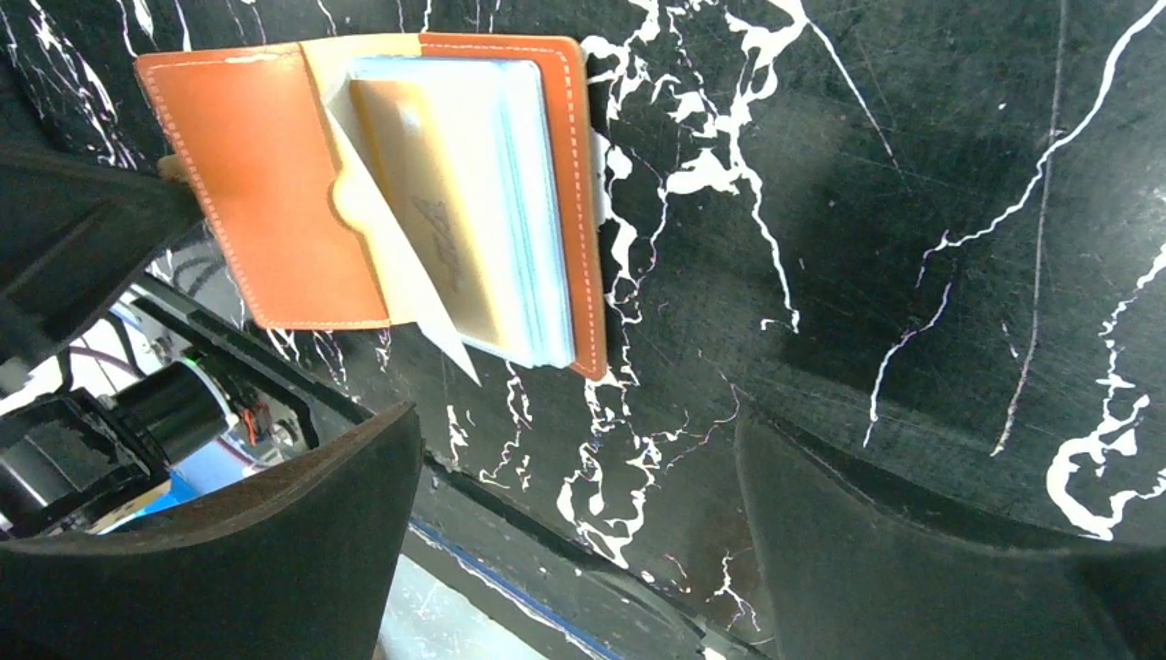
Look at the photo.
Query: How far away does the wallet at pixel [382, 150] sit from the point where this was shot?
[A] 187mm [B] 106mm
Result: A
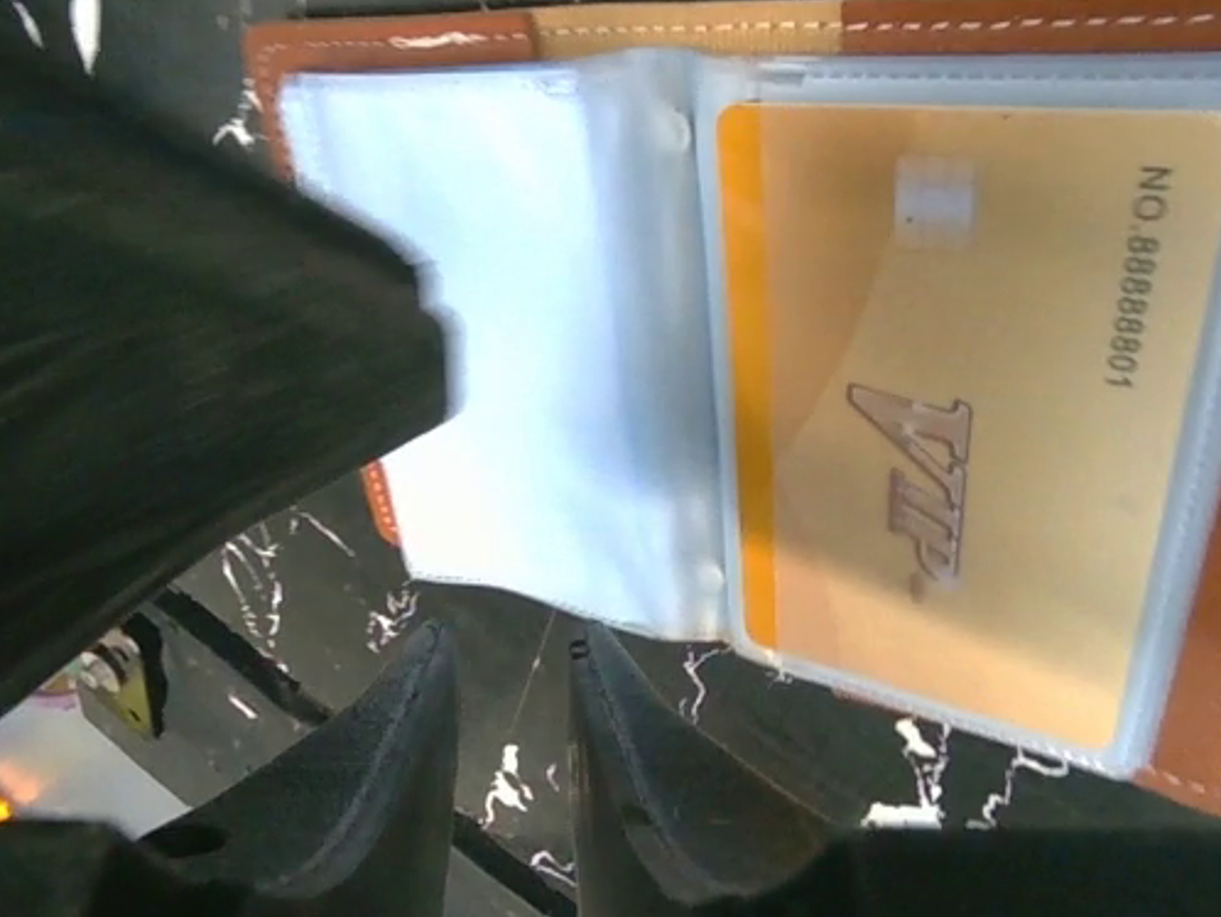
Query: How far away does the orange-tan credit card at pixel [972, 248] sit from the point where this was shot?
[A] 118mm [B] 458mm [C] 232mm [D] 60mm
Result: A
